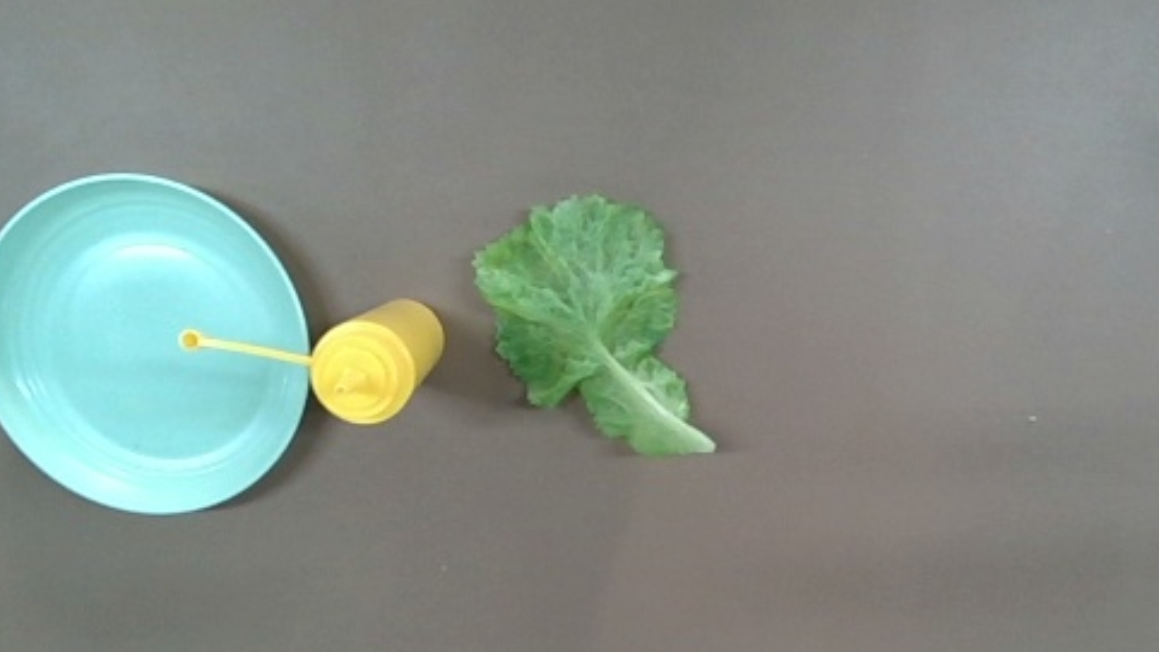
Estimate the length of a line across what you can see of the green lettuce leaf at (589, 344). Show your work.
Physical span ≈ 14.0 cm
Endpoints: (559, 202), (610, 437)
Span in the image = √((610 − 559)² + (437 − 202)²) = 240 px
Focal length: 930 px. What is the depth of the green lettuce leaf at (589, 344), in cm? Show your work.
Distance = focal length × physical span ÷ span in the image = 930 × 14.0 ÷ 240 = 54.2 cm
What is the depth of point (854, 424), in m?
0.576
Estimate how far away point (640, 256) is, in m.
0.538
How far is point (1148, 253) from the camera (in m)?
0.552
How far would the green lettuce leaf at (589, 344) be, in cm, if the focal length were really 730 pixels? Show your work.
Distance = focal length × physical span ÷ span in the image = 730 × 14.0 ÷ 240 = 42.6 cm
